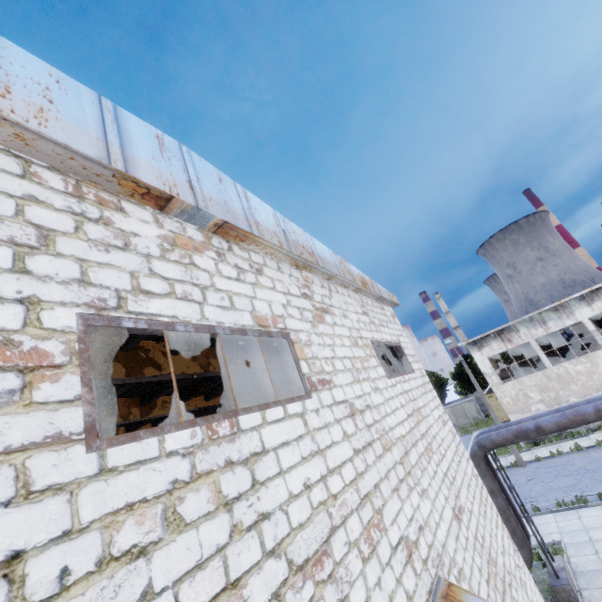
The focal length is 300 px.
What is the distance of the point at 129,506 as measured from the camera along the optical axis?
200 cm

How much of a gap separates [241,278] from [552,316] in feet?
104

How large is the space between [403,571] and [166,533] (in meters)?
3.57

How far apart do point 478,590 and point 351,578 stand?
4.15m

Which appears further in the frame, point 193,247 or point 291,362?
point 291,362

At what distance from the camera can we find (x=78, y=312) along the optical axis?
237 centimetres

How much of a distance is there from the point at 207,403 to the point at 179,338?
7051 millimetres

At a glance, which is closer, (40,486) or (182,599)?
(40,486)

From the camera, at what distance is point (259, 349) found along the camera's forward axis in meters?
11.0

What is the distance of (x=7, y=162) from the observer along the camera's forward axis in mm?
2520

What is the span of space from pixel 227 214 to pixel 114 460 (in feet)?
10.9

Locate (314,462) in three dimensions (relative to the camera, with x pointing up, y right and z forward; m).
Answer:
(-1.97, 0.17, 3.67)

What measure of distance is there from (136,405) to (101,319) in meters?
10.8

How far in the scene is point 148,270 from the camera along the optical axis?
3121 mm

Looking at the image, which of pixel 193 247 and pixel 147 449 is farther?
pixel 193 247

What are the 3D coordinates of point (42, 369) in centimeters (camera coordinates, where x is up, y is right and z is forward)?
(-45, -172, 200)

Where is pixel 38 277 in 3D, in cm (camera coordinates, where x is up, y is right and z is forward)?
(17, -197, 226)

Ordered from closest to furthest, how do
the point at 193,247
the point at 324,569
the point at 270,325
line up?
the point at 324,569 → the point at 193,247 → the point at 270,325

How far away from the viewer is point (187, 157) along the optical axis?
4.33m

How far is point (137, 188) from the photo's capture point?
3352mm

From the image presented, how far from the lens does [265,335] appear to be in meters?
4.24

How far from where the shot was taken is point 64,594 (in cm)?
159

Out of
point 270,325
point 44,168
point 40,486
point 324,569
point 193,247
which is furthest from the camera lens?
point 270,325
